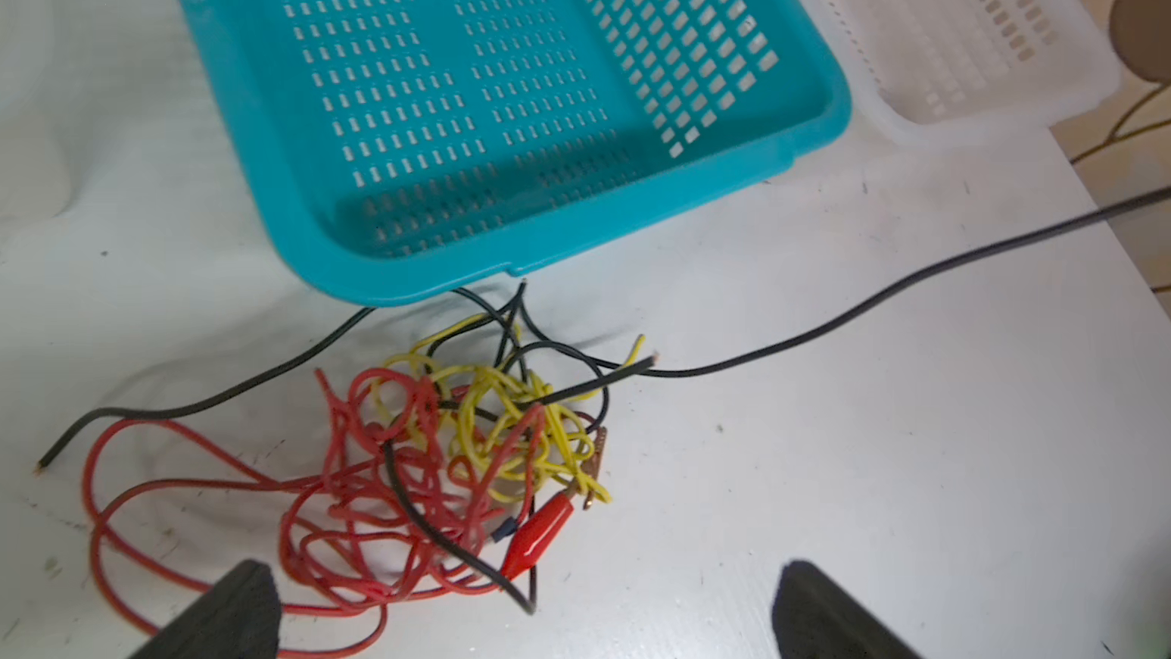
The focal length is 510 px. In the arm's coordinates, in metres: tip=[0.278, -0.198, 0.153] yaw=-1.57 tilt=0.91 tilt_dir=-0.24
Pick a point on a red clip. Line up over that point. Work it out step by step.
Red clip: pixel (537, 535)
Where the gripper would land: (433, 565)
Gap right in the image: about 0.040 m
Gap up in the image: about 0.010 m
Image right, in the arm's axes = (cos(yaw), sin(yaw)) = (cos(-1.57), sin(-1.57)) = (0.001, -1.000)
Image up, in the arm's axes = (-sin(yaw), cos(yaw)) = (1.000, 0.001)
Move = gap right * image right + gap up * image up = 0.040 * (0.001, -1.000) + 0.010 * (1.000, 0.001) = (0.010, -0.040) m
New position = tip + move = (0.278, -0.198) + (0.010, -0.040) = (0.288, -0.238) m
Distance to move = sqrt(0.010^2 + (-0.040)^2) = 0.041 m
Already lined up (within 0.02 m)? 0.041 >= 0.02, so no
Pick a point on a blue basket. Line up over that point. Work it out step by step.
Blue basket: pixel (511, 45)
Where the gripper would land: (433, 565)
Gap right in the image: about 0.032 m
Gap up in the image: about 0.280 m
Image right, in the arm's axes = (cos(yaw), sin(yaw)) = (cos(-1.57), sin(-1.57)) = (0.001, -1.000)
Image up, in the arm's axes = (-sin(yaw), cos(yaw)) = (1.000, 0.001)
Move = gap right * image right + gap up * image up = 0.032 * (0.001, -1.000) + 0.280 * (1.000, 0.001) = (0.280, -0.032) m
New position = tip + move = (0.278, -0.198) + (0.280, -0.032) = (0.558, -0.230) m
Distance to move = sqrt(0.280^2 + (-0.032)^2) = 0.282 m
Already lined up (within 0.02 m)? 0.282 >= 0.02, so no
